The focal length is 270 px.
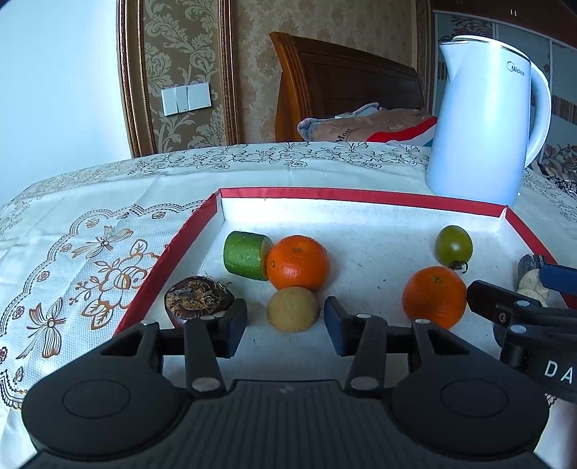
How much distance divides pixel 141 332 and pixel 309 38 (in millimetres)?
1435

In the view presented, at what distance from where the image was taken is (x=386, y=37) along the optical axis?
1515mm

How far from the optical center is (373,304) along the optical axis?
17.7 cm

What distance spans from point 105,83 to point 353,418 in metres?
0.90

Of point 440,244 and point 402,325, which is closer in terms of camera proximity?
point 402,325

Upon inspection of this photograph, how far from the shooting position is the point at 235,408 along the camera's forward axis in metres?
0.05

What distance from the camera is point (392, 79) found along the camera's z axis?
5.193ft

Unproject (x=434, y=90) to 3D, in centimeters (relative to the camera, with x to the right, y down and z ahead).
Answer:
(192.7, -192.4, 269.8)

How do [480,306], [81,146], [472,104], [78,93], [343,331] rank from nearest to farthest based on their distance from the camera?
[343,331] → [480,306] → [472,104] → [78,93] → [81,146]

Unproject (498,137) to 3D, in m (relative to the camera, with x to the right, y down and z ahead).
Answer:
(0.264, -0.126, 0.238)

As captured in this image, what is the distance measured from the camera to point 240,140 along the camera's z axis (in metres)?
1.04

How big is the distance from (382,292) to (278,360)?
0.09 m

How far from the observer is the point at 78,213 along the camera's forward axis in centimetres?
30.7

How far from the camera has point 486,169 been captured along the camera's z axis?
262 mm

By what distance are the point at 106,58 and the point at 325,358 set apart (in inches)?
35.20

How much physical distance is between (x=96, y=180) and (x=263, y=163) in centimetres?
33.3

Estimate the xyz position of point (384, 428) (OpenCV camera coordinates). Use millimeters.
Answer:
(21, 40, 44)

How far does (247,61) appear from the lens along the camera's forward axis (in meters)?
0.91

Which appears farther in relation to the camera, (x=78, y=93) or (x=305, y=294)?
(x=78, y=93)

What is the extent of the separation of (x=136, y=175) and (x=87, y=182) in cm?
13.7

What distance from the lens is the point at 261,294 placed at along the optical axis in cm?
18.7

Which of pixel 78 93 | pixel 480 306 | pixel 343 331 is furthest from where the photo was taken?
pixel 78 93

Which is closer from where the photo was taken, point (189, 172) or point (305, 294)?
point (305, 294)
